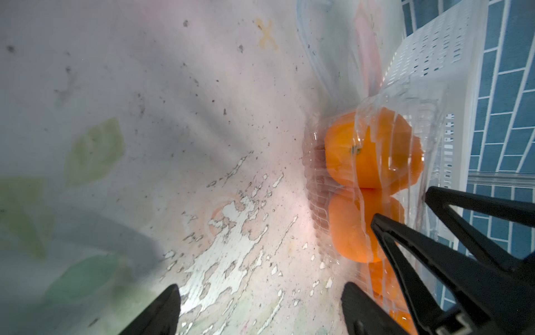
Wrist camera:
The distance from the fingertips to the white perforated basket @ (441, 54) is 366 millimeters.
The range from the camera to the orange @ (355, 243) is 167 millimeters.
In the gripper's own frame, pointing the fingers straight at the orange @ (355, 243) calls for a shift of 84 millimeters to the right and 36 millimeters down.
